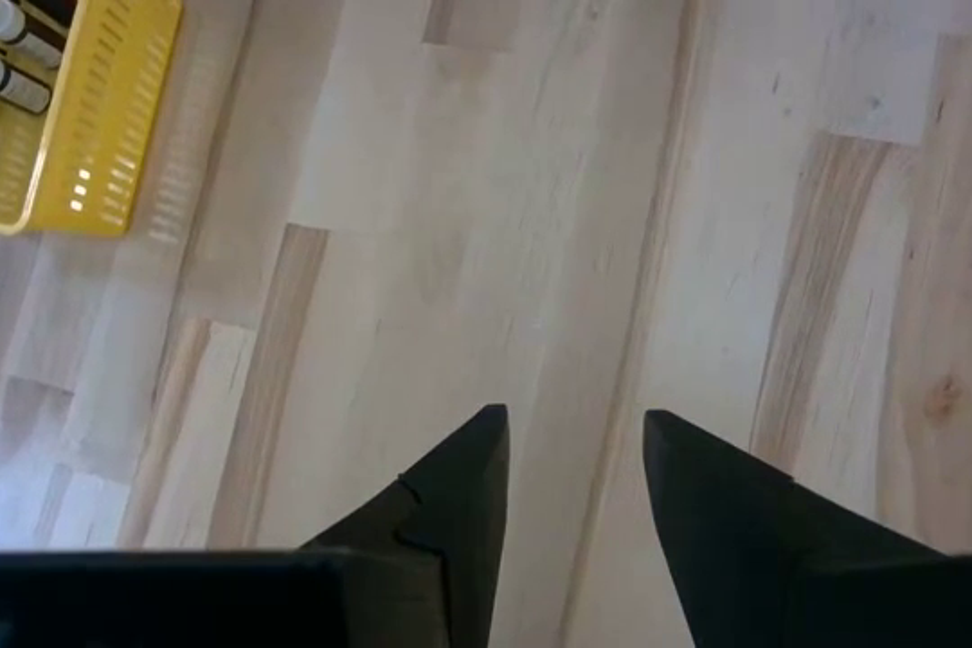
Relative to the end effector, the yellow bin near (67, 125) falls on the left.
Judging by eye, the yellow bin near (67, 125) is 0.236 m from the camera.
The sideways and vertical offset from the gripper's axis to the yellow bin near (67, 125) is 0.198 m to the left and 0.053 m up.
